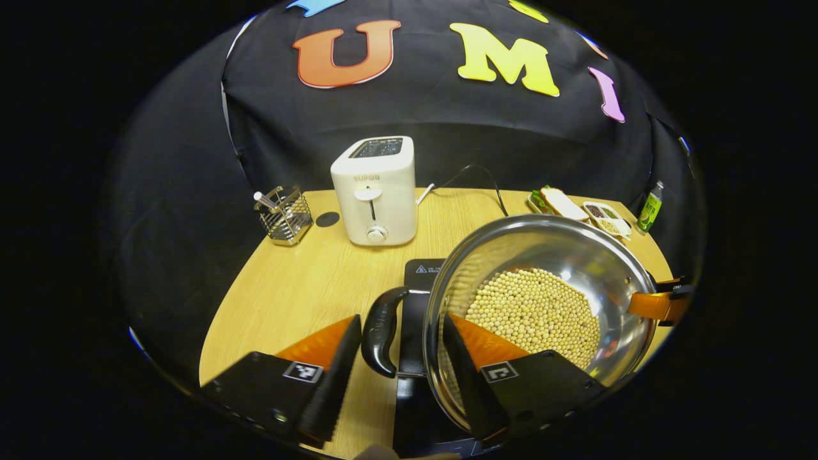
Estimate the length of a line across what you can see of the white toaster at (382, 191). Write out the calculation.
Real span ≈ 10.8 cm
Opposite edges: (337, 194), (414, 189)
Span in pixels = sqrt((414 - 337)^2 + (194 - 189)^2) = 77 px
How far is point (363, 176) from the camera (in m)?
0.25
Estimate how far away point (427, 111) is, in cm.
43.4
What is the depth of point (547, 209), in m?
0.39
